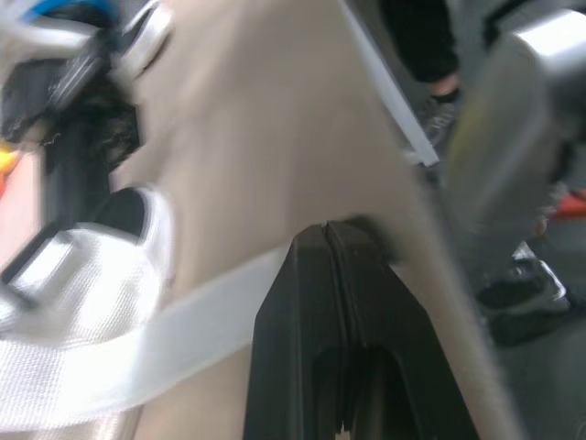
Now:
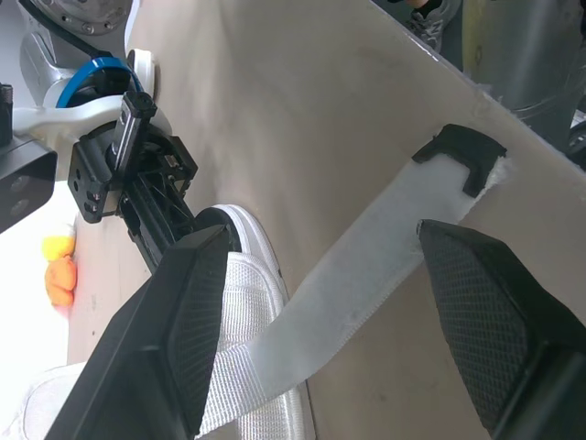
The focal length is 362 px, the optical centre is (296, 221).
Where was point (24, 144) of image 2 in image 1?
out of view
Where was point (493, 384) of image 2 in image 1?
on the gripper
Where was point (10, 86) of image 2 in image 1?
out of view
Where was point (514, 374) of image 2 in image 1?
on the gripper
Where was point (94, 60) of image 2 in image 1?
out of view
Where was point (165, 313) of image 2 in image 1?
on the gripper
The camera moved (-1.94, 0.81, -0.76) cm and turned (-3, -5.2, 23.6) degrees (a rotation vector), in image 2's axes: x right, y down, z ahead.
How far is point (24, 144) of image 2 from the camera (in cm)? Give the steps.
Same point in image 1: out of view, so can't triangulate
Depth ≈ 14.8 cm
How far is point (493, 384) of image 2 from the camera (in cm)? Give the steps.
Same point in image 1: it moves with the camera, so can't triangulate
Depth ≈ 6.7 cm
